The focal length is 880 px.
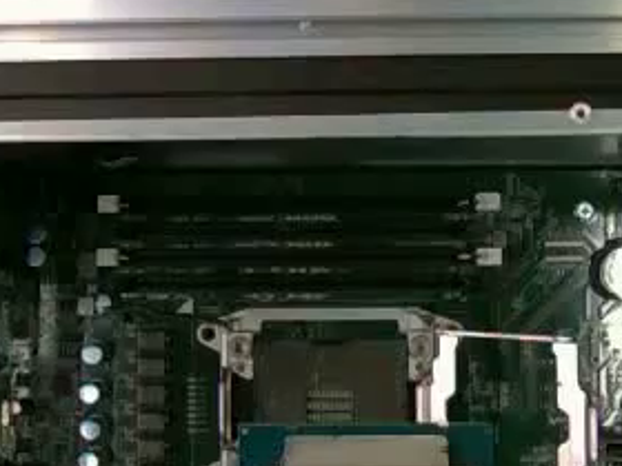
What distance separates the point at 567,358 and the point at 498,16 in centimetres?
15.2

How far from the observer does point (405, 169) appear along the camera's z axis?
0.35m

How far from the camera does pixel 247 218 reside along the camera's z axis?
0.35 metres

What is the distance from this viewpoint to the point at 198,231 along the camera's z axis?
1.142 ft

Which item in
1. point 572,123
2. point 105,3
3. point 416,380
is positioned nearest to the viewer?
point 572,123

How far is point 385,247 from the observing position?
0.34 metres

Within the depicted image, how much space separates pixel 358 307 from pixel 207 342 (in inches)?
2.39

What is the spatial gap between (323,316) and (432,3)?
0.461ft

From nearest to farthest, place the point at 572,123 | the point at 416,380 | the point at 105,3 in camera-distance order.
the point at 572,123, the point at 416,380, the point at 105,3

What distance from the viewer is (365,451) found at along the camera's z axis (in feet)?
0.51

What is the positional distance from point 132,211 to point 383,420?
128 mm

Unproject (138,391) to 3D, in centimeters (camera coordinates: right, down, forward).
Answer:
(-6.6, 6.1, 34.1)

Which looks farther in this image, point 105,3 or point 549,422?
point 105,3

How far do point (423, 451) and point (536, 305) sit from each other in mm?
201

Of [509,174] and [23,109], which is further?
[509,174]

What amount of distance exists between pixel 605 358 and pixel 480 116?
181mm

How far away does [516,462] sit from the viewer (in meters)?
0.34

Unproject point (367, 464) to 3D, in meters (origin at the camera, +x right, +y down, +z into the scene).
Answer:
(0.010, 0.040, 0.154)

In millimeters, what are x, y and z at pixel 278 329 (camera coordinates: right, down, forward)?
(-13, 38, 346)

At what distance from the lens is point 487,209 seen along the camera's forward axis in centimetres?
33.0

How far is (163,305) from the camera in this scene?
34.8 centimetres

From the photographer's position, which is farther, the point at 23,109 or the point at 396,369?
the point at 396,369

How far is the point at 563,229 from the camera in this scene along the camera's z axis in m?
0.35
